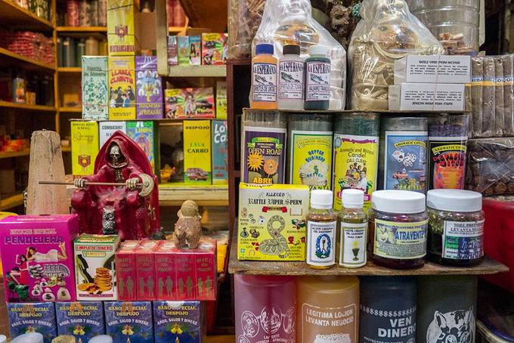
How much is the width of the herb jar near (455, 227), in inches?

2.7in

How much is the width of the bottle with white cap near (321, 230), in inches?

1.4in

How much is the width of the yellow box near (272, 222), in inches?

3.4in

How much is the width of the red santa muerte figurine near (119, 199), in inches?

5.0in

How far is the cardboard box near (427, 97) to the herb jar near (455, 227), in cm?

17.6cm

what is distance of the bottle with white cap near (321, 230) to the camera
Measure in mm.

697mm

